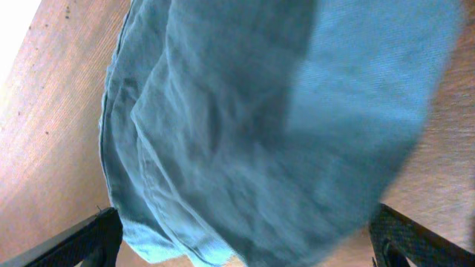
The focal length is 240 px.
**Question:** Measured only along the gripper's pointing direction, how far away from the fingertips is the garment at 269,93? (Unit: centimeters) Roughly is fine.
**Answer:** 1 centimeter

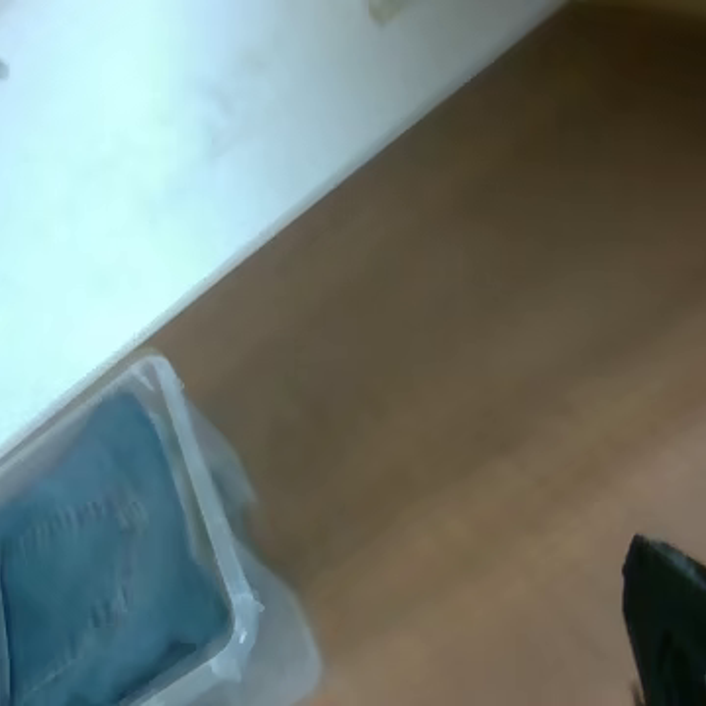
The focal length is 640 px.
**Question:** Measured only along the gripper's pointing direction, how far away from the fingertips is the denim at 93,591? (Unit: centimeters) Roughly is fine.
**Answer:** 27 centimeters

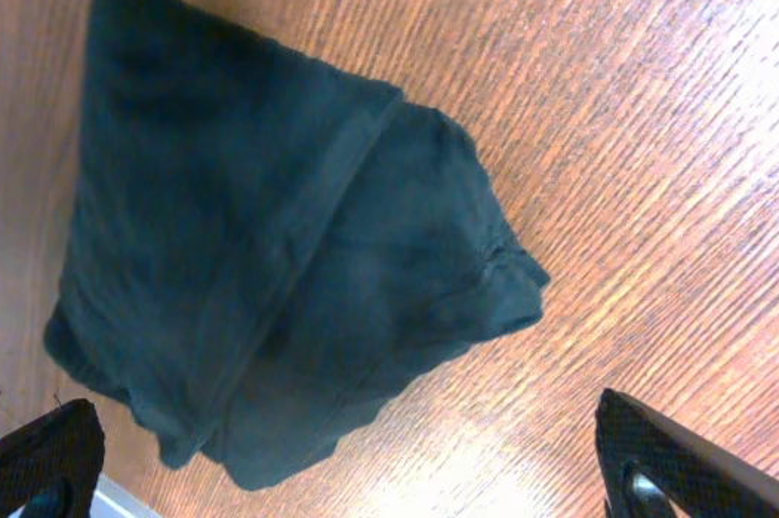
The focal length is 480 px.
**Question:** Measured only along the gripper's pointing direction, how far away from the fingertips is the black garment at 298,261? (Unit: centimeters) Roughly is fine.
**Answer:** 5 centimeters

